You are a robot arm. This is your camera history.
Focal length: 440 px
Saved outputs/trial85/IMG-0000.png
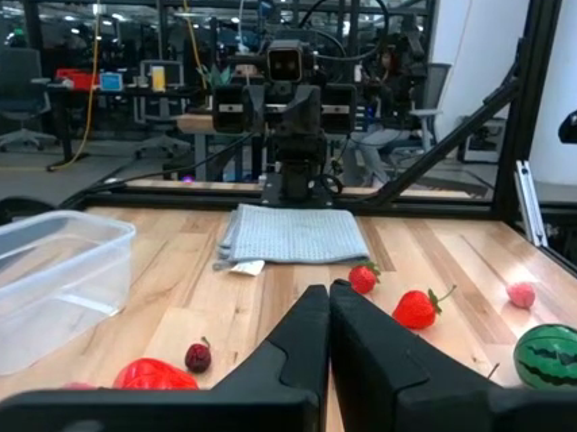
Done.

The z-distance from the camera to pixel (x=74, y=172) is 420.1 cm.
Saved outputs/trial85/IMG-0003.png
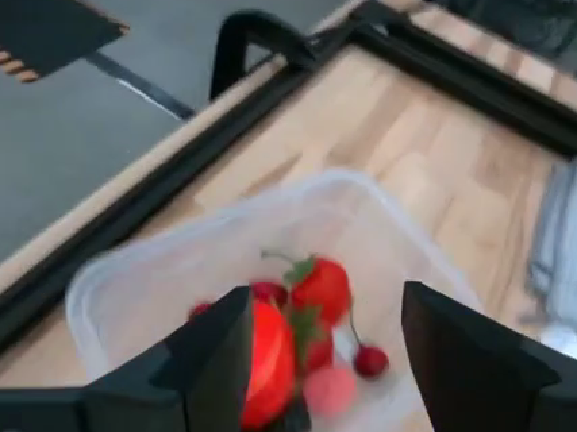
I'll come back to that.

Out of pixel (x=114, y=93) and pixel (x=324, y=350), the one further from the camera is pixel (x=114, y=93).
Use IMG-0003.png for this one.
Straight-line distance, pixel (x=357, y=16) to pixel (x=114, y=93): 127.4 cm.
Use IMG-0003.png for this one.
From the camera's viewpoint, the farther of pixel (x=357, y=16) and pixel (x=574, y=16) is pixel (x=574, y=16).
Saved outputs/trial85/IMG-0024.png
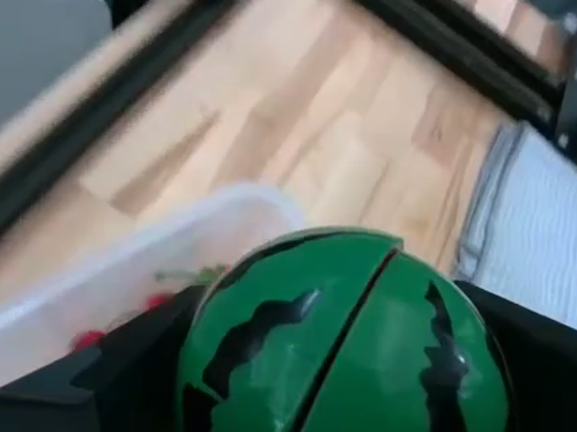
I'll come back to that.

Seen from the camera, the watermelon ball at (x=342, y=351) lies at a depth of 6.5 cm.
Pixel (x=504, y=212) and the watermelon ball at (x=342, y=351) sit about 34.6 cm from each other.
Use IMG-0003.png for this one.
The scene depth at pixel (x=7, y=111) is 140.0 cm.
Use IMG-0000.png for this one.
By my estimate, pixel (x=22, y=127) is 494.7 cm from the camera.
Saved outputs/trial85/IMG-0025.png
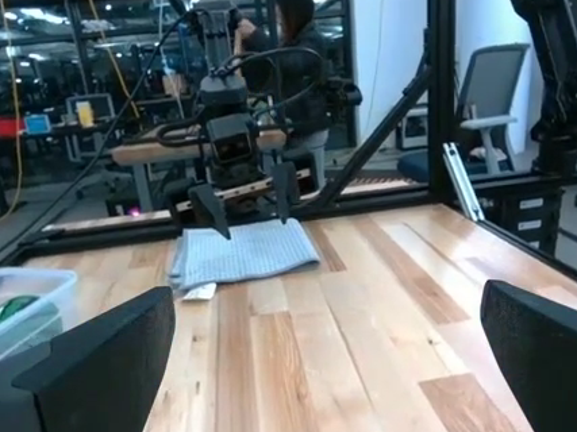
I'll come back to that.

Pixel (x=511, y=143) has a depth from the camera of 227.9 cm.
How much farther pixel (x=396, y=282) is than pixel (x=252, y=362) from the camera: 12.4 cm.
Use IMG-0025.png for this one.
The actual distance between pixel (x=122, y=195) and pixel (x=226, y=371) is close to 250.4 cm.
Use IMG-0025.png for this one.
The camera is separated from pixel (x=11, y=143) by 407.4 cm.
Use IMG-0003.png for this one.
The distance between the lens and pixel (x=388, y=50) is 49.7 cm.
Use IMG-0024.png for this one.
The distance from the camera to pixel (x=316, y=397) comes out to 6.4 cm.
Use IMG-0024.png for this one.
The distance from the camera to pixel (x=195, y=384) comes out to 7.2 cm.
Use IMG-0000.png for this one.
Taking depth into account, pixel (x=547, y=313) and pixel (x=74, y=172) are 442.6 cm apart.
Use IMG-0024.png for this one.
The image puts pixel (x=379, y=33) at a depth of 41.6 cm.
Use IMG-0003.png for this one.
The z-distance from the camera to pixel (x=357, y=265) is 32.4 cm.
